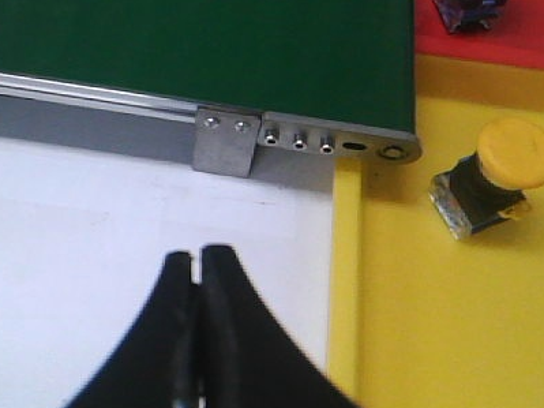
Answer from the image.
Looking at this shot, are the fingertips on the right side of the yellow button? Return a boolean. false
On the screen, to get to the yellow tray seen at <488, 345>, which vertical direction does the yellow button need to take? down
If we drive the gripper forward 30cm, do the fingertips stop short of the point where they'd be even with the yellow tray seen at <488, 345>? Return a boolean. false
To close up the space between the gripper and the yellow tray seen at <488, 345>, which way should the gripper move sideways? right
